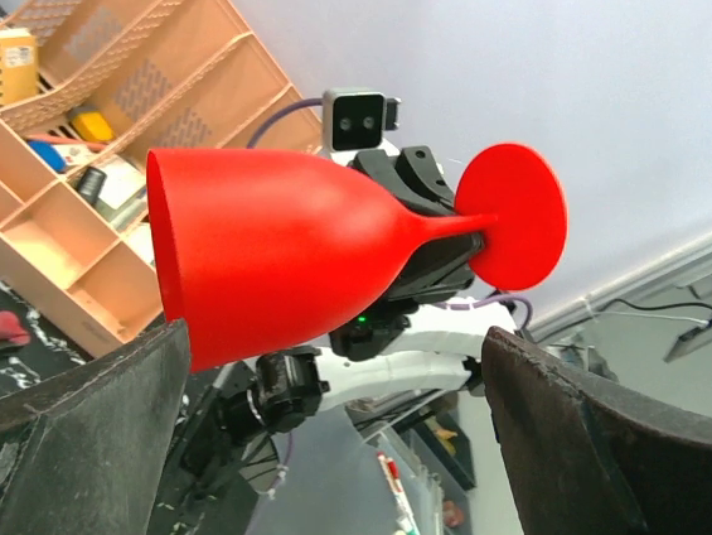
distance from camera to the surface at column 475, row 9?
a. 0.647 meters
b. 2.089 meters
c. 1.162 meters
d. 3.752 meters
a
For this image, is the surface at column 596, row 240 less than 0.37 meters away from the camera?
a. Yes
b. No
b
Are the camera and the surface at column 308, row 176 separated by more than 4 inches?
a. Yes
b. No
a
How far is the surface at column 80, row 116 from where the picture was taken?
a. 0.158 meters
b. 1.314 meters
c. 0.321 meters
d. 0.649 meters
d
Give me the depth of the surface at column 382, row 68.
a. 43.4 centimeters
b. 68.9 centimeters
b
